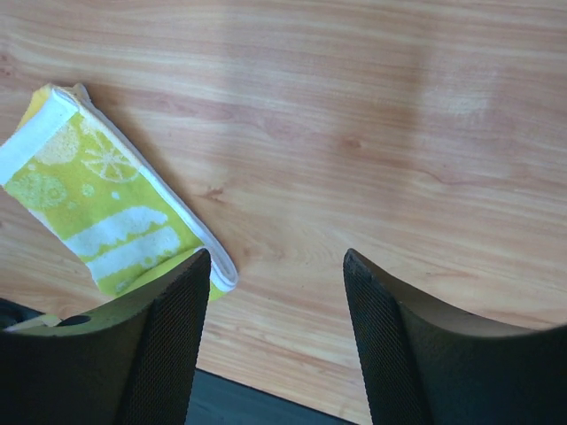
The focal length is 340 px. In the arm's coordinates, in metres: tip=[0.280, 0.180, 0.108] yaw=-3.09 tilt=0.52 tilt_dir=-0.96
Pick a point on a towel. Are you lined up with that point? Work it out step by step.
Towel: at (72, 168)
Spot straight below the gripper: (319, 186)
Offset right in the image ≈ -0.192 m
Offset up in the image ≈ 0.000 m
Image right, in the arm's axes = (cos(yaw), sin(yaw)) = (cos(-3.09), sin(-3.09)) = (-0.999, -0.052)
Image up, in the arm's axes = (-sin(yaw), cos(yaw)) = (0.052, -0.999)
Move = offset right × image right + offset up × image up = -0.192 × (-0.999, -0.052) + 0.000 × (0.052, -0.999) = (0.192, 0.010) m
Goal = tip + move = (0.280, 0.180) + (0.192, 0.010) = (0.472, 0.190) m
Distance to move = √(0.192² + 0.010²) = 0.192 m
Lined up (within 0.02 m)? 0.192 ≥ 0.02, so no
